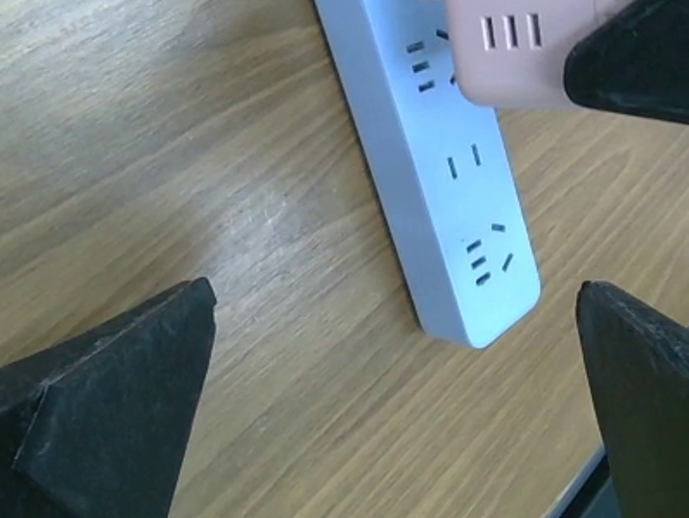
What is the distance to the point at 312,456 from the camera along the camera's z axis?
0.784ft

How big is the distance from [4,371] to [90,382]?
0.039ft

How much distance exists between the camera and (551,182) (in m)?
0.292

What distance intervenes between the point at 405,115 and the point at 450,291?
6.3 centimetres

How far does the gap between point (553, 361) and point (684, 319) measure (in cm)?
10.9

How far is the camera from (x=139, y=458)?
11.8 cm

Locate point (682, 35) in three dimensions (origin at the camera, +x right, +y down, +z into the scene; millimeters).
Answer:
(65, -43, 122)

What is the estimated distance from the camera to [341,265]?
0.238 m

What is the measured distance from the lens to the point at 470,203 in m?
0.230

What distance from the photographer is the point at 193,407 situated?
5.66 inches

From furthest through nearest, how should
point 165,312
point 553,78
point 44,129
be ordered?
point 44,129 → point 553,78 → point 165,312

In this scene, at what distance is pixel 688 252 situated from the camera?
0.355m

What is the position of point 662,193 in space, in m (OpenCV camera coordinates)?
(0.167, -0.034, 0.338)

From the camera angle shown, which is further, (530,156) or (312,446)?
(530,156)

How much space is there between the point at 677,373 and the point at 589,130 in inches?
9.33

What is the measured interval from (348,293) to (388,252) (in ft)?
0.072

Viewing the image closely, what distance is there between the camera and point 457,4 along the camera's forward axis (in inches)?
6.34

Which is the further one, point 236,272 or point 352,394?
point 352,394

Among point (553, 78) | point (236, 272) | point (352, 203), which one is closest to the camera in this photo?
point (553, 78)

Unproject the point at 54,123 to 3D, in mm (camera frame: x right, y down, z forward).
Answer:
(-77, -36, 187)

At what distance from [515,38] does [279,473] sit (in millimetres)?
158

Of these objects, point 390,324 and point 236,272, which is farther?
point 390,324

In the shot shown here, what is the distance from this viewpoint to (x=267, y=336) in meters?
0.226
